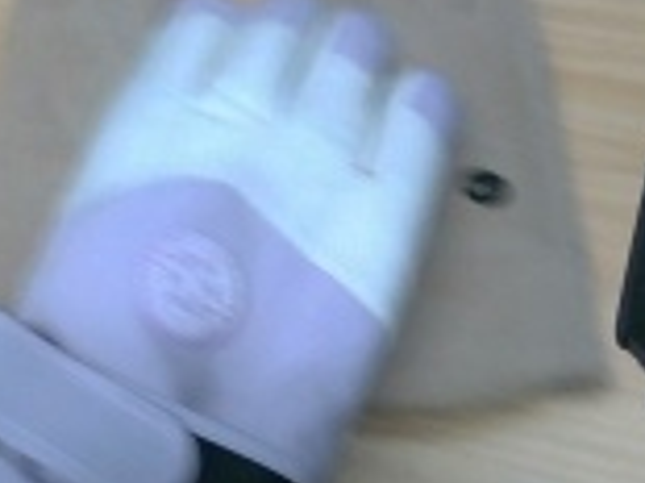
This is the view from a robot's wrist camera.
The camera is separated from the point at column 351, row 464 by 26 centimeters.
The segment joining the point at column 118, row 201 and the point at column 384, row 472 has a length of 10 centimeters.
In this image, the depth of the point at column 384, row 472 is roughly 26 centimeters.
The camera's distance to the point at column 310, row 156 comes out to 26 centimeters.
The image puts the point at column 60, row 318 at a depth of 23 centimeters.
